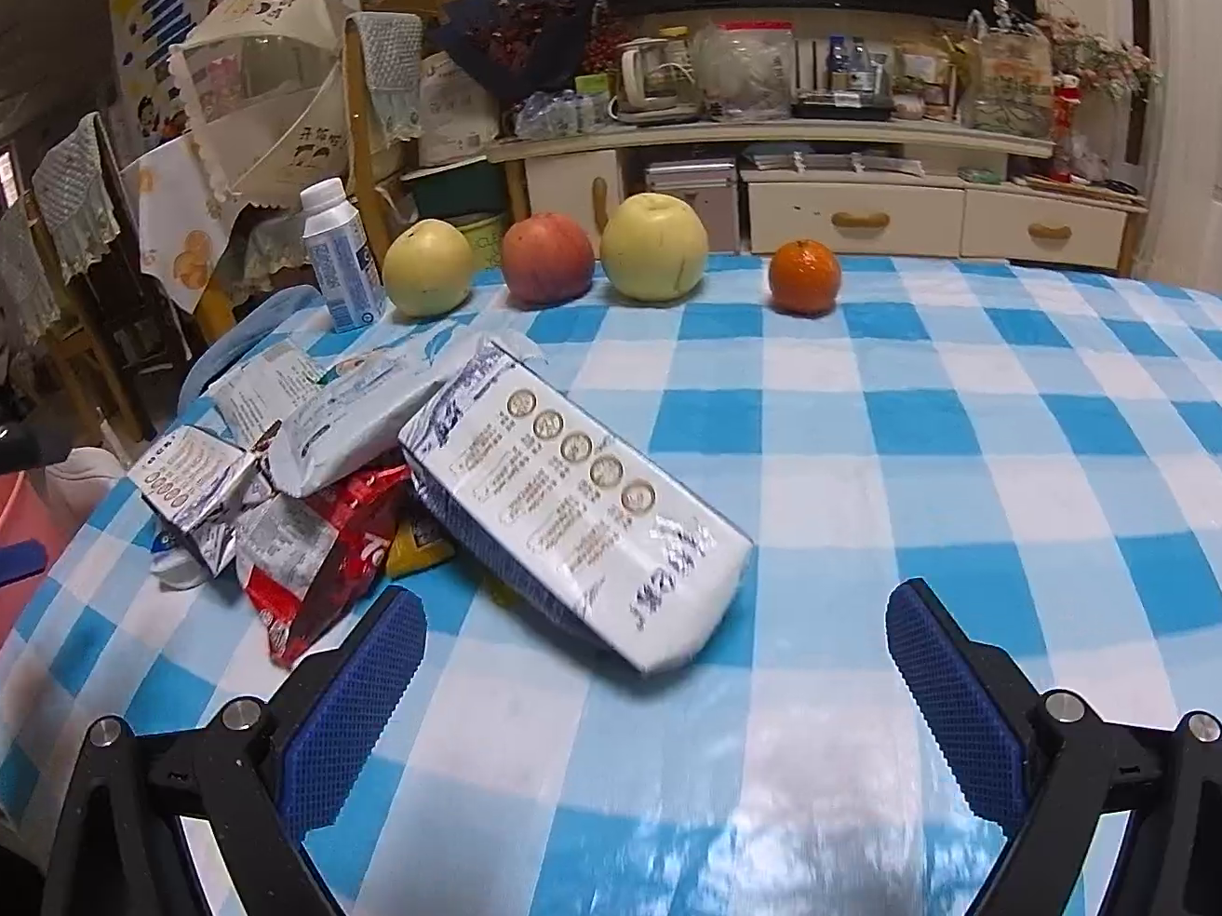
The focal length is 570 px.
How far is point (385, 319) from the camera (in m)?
0.468
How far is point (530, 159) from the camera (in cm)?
131.0
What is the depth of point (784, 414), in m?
0.297
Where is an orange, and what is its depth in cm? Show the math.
Pixel: (803, 269)
Edge pixels: (805, 239), (805, 315)
Apparent span = 315 - 239 = 76 px
True span ≈ 5.2 cm
Depth = focal length × true span / apparent span = 570 × 5.2 / 76 = 39.0 cm
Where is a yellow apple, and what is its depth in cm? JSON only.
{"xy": [431, 261], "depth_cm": 42.1}
